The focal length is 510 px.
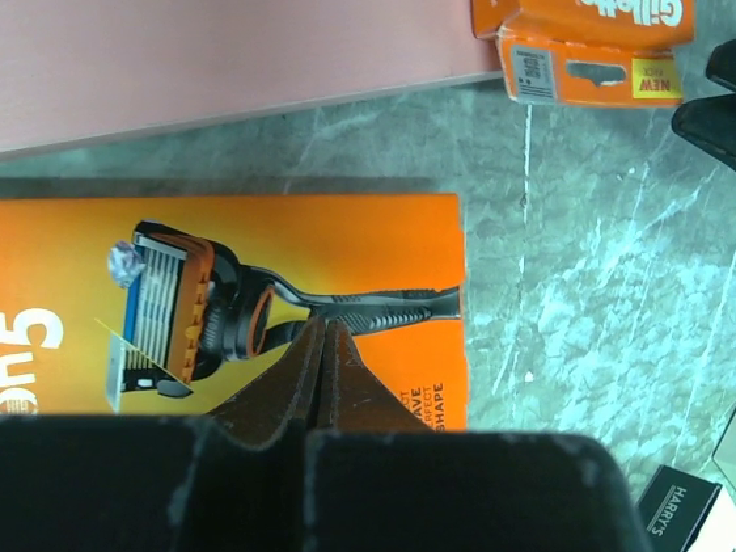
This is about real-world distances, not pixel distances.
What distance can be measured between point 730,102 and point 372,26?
0.497 ft

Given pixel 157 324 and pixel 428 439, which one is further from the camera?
pixel 157 324

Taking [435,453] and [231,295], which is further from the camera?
[231,295]

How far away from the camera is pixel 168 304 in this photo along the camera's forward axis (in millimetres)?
152

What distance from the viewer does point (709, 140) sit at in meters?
0.210

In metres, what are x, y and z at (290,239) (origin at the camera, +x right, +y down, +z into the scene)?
(-0.026, -0.012, 0.170)

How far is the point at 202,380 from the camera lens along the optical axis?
0.158 metres

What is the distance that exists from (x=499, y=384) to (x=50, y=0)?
225 millimetres

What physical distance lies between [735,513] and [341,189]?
28.6cm

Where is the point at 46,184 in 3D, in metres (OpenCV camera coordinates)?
(-0.100, -0.028, 0.154)

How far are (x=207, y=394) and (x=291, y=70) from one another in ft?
0.345

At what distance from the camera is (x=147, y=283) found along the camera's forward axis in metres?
0.149

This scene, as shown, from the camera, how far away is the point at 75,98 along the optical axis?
0.433 feet

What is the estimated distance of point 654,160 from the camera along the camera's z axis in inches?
11.64

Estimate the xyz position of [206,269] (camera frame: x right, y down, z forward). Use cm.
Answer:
(-5.0, -0.2, 15.7)

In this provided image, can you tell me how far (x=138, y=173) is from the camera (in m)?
0.167

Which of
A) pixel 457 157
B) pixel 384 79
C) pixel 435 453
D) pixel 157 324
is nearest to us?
pixel 435 453

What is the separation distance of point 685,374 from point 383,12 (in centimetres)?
28.3

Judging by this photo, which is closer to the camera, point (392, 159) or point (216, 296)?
point (216, 296)

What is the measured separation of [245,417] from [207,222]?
0.093 meters

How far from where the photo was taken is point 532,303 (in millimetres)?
255

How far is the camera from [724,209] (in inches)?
13.11

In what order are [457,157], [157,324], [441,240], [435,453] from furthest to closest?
[457,157], [441,240], [157,324], [435,453]
